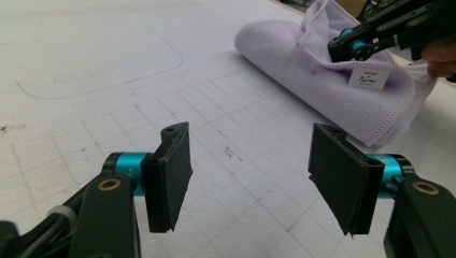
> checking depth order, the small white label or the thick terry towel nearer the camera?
the small white label
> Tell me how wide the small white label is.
0.6 in
